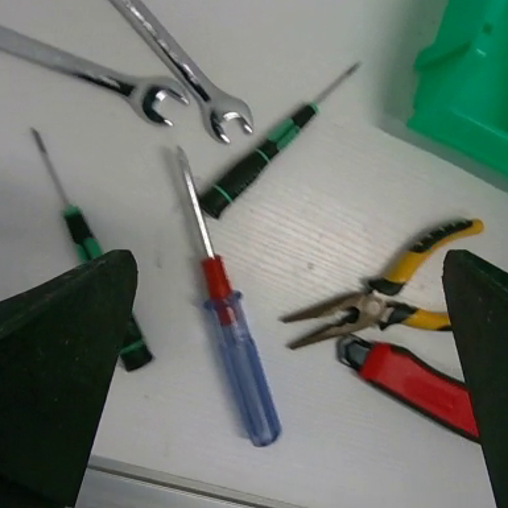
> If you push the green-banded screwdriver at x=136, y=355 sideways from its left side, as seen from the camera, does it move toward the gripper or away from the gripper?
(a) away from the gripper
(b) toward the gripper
(b)
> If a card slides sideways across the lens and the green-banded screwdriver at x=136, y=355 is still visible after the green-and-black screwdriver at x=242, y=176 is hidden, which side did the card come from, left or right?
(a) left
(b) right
(b)
